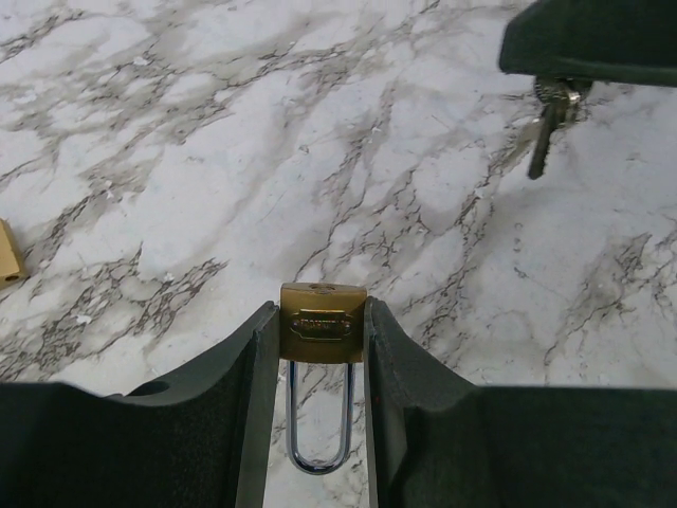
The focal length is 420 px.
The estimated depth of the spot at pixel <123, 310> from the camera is 257 mm.
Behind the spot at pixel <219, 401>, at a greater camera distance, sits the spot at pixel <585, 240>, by 227 mm.
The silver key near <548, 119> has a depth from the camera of 115 mm.
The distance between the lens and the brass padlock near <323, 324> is 140 mm.
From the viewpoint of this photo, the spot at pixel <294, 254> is 279 mm away.
